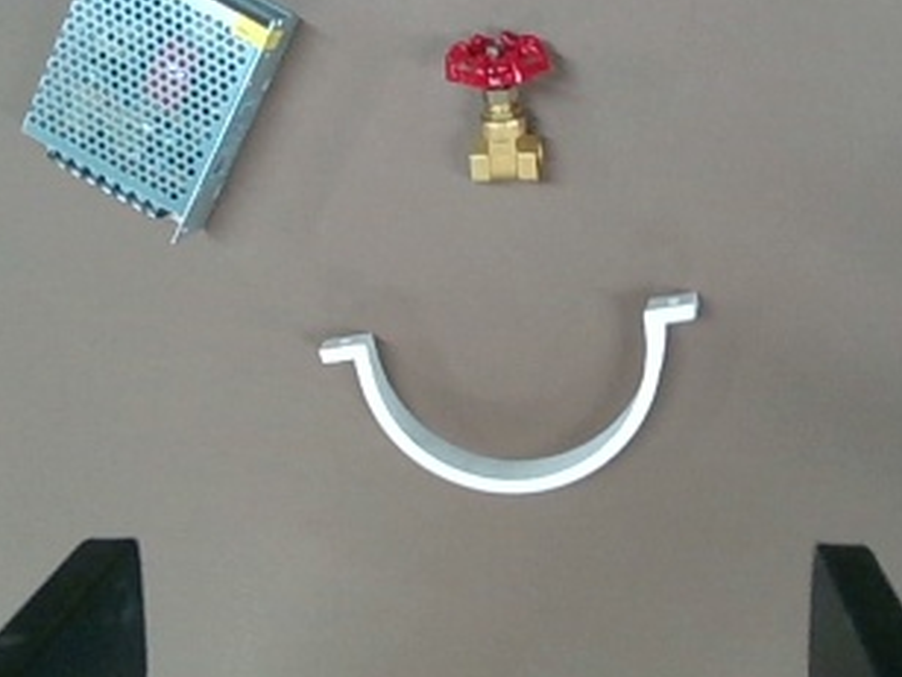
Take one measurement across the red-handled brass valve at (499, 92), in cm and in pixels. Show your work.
Actual span ≈ 7.3 cm
Opposite edges: (499, 33), (499, 180)
Span in the image = 180 - 33 = 147 px
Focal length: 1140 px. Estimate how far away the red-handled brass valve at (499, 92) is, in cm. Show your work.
Distance from the camera = focal length · actual span / span in the image = 1140 · 7.3 / 147 = 56.6 cm
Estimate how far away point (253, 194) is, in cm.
61.5
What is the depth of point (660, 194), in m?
0.585
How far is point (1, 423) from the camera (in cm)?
65.8
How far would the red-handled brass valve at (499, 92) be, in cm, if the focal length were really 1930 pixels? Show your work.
Distance from the camera = focal length · actual span / span in the image = 1930 · 7.3 / 147 = 95.8 cm
